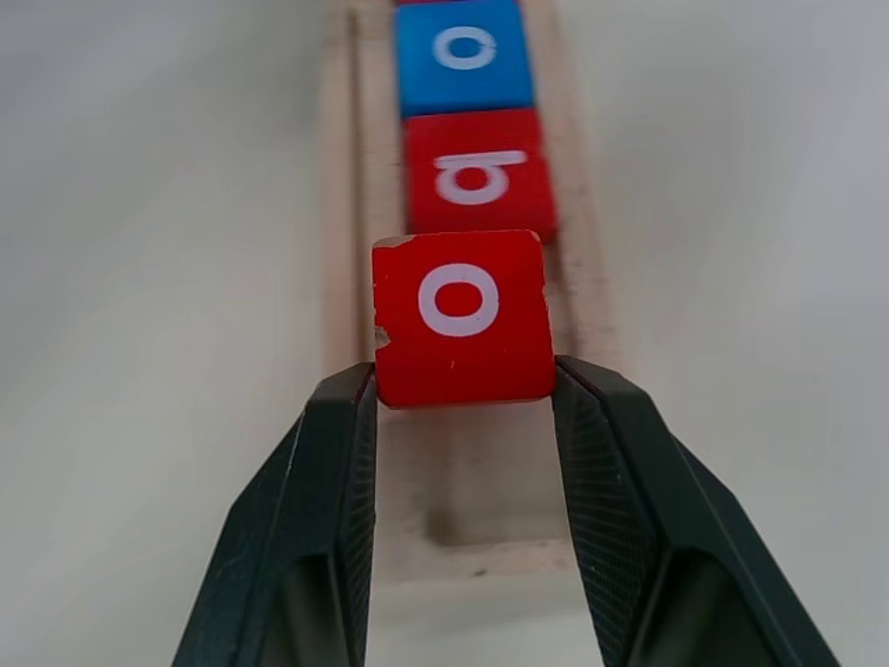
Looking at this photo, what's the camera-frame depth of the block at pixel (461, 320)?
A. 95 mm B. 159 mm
A. 95 mm
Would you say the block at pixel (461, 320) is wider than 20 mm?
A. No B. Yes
B. Yes
